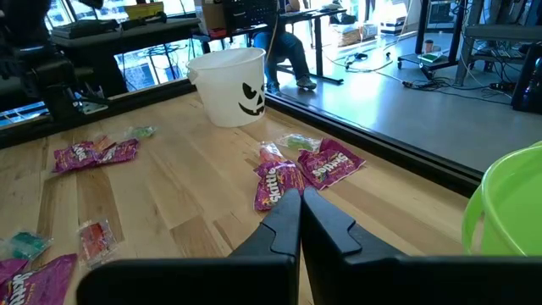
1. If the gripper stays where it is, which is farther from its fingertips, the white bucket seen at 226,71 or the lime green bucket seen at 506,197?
the white bucket
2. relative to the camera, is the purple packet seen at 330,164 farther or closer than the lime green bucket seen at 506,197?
farther
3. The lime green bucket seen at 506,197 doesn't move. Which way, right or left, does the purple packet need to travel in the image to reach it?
right
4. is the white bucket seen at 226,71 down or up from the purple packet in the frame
up
